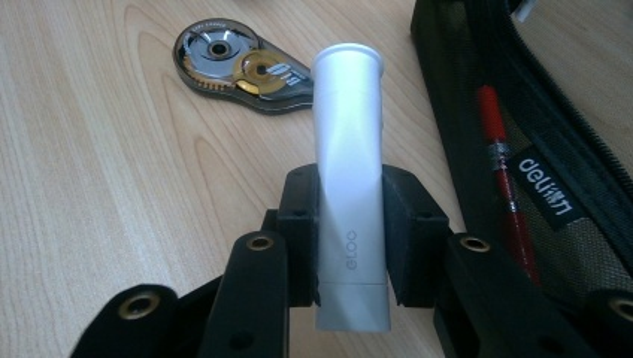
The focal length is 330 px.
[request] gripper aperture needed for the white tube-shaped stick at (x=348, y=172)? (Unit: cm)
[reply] The white tube-shaped stick at (x=348, y=172) is approximately 1.9 centimeters in width.
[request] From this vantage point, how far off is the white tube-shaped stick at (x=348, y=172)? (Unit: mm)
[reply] The white tube-shaped stick at (x=348, y=172) is at a depth of 98 millimeters.
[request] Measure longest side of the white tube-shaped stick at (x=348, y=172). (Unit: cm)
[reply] Based on the photo, the length of the white tube-shaped stick at (x=348, y=172) is estimated at 9.5 centimeters.
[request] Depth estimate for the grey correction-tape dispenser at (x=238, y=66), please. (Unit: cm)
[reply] The estimated depth of the grey correction-tape dispenser at (x=238, y=66) from the camera is 17.4 centimeters.
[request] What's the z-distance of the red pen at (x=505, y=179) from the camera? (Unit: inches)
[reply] Along the camera's viewing axis, the red pen at (x=505, y=179) is 4.1 inches out.
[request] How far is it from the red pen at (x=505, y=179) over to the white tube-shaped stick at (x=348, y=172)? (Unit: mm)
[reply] The distance from the red pen at (x=505, y=179) to the white tube-shaped stick at (x=348, y=172) is 52 millimeters.
